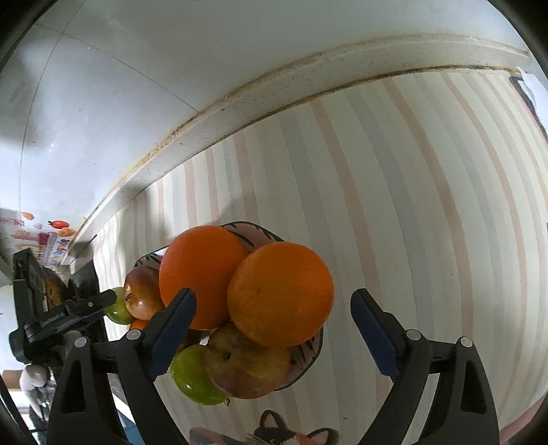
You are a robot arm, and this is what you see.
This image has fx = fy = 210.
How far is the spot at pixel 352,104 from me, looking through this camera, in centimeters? 17.4 centimeters.
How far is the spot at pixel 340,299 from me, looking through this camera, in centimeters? 16.5 centimeters.
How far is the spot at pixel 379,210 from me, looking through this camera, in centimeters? 15.9 centimeters.
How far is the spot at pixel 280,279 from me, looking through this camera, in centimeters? 10.5 centimeters.
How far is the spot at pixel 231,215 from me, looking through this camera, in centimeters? 21.9 centimeters.
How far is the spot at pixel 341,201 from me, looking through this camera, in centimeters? 17.3 centimeters.
